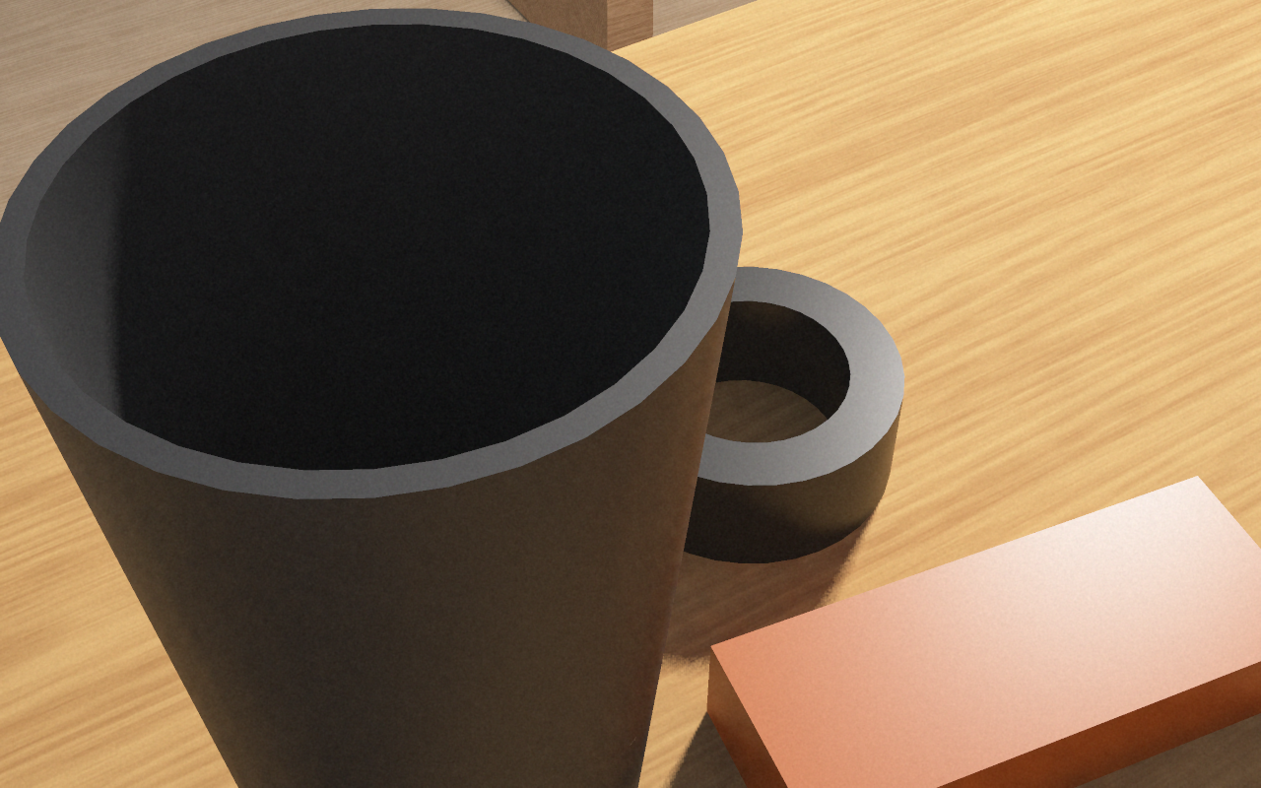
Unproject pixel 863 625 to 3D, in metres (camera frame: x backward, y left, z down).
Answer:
(-0.237, -0.033, 0.033)

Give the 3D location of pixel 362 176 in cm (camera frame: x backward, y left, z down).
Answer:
(-18.7, 3.0, -2.4)

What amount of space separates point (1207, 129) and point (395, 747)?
0.245 metres

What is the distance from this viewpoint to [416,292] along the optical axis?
0.652 ft

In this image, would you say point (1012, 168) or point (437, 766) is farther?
point (1012, 168)

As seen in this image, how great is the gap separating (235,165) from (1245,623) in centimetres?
15.3

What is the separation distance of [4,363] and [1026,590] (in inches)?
7.07

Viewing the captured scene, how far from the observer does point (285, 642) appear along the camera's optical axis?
15.0 cm

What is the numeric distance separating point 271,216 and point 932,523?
0.130m

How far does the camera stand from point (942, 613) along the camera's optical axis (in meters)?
0.239

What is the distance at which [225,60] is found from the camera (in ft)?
0.565

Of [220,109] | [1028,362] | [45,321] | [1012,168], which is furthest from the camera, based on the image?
[1012,168]

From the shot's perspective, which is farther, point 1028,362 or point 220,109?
point 1028,362

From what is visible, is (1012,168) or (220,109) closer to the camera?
(220,109)

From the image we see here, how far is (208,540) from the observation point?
0.139 m

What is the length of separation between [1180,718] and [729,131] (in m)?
0.157

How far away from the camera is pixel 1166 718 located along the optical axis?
23.4 centimetres

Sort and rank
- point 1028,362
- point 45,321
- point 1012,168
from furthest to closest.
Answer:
point 1012,168, point 1028,362, point 45,321

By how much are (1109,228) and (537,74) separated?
178 mm

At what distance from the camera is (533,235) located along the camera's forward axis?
190mm

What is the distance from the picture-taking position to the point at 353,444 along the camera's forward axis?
211 millimetres

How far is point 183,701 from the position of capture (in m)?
0.247

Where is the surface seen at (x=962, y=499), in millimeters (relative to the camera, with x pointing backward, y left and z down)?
(-275, -55, 17)
